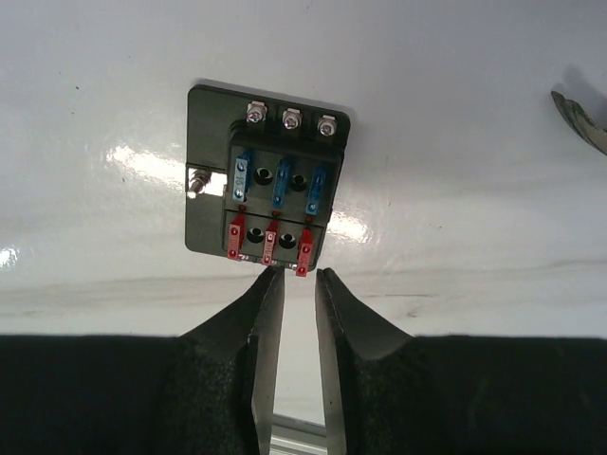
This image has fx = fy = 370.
1. I want to know how far the spot at column 447, row 215 is from the camera.
(a) 942 mm (b) 316 mm (c) 183 mm (d) 546 mm
c
2. Please tell me the depth of the spot at column 283, row 146 as seen from the camera.
(a) 151 mm (b) 64 mm (c) 98 mm (d) 41 mm
a
3. Let me know the depth of the spot at column 428, row 31.
(a) 142 mm (b) 40 mm (c) 21 mm (d) 75 mm
a
4. Find the distance between the spot at column 283, row 146 and the spot at column 447, row 215.
(a) 137 mm (b) 210 mm (c) 321 mm (d) 89 mm
d
5. distance camera the spot at column 202, row 47
(a) 273 mm (b) 150 mm
b
